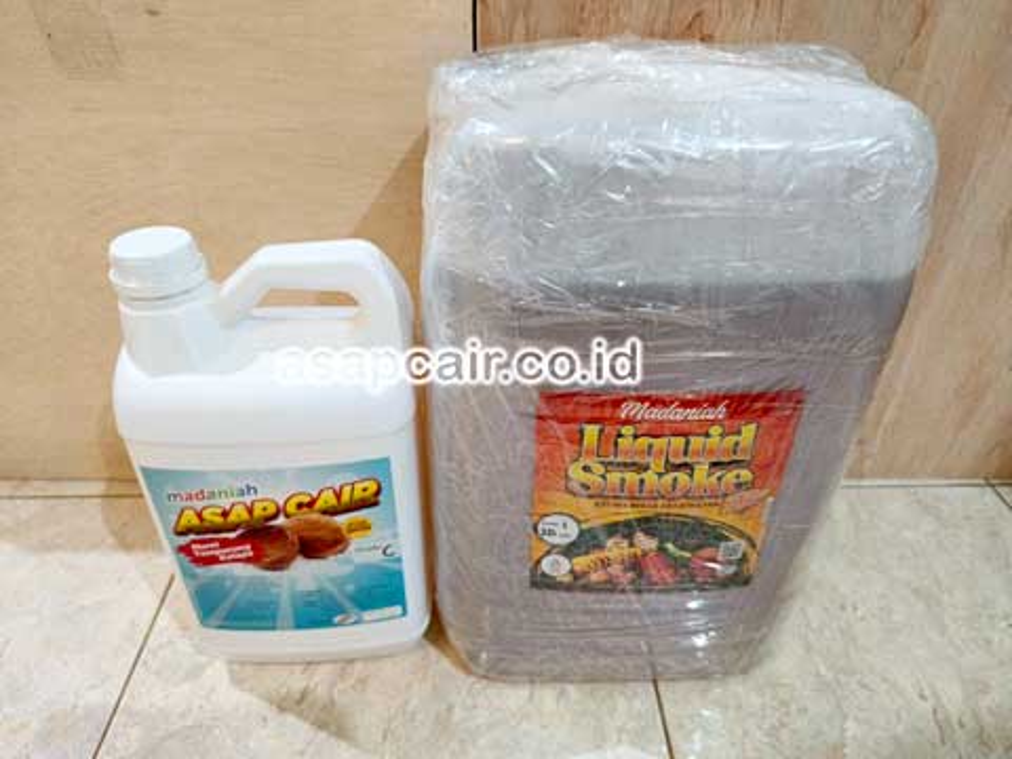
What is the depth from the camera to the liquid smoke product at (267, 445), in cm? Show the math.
Edges: (267, 246), (267, 661)
Real size parallel to the image plane ≈ 30.1 cm
Size in the image = 661 − 246 = 415 px
Focal length ≈ 670 px
Depth = focal length × real size / size in the image = 670 × 30.1 / 415 = 48.6 cm
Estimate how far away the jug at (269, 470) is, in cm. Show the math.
Edges: (269, 245), (269, 660)
Real size parallel to the image plane ≈ 30.1 cm
Size in the image = 660 − 245 = 415 px
Depth = focal length × real size / size in the image = 670 × 30.1 / 415 = 48.6 cm
